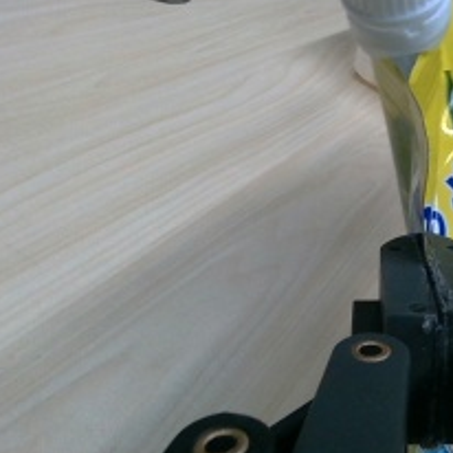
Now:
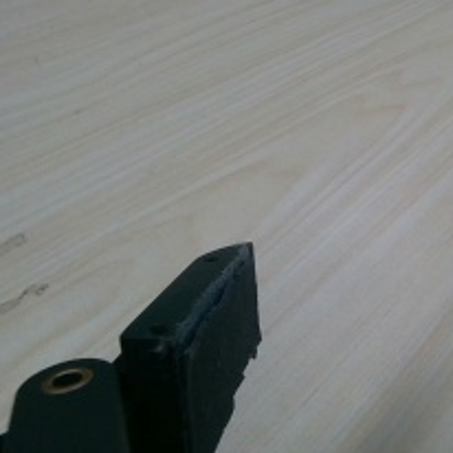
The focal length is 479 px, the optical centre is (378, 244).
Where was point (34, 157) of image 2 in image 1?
out of view
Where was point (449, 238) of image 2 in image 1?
hidden
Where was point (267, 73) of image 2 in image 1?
[129, 226]
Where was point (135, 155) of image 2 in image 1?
out of view
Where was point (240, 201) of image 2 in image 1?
[96, 407]
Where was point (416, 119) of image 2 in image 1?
[293, 280]
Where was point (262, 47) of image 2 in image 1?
[125, 190]
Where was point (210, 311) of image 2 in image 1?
on the gripper
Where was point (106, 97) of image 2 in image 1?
out of view
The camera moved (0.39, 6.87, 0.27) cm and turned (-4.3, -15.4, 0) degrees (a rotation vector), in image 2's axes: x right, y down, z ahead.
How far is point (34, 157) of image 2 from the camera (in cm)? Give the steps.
In image 1: out of view, so can't triangulate
Depth by eye ≈ 21.2 cm
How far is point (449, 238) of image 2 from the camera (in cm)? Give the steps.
In image 1: hidden, so can't triangulate
Depth by eye ≈ 21.5 cm
